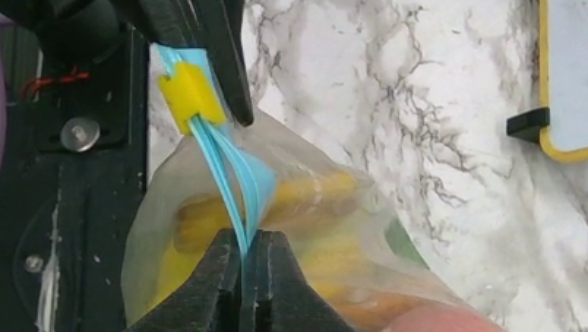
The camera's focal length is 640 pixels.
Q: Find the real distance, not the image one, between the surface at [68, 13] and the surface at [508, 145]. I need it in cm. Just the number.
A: 31.9
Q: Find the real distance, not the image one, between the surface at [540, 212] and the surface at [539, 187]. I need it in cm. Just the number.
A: 1.8
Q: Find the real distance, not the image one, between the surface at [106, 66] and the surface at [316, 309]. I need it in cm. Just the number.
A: 43.6
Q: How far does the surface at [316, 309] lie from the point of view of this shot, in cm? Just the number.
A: 9.5
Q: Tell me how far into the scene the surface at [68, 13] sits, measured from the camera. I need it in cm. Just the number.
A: 43.2
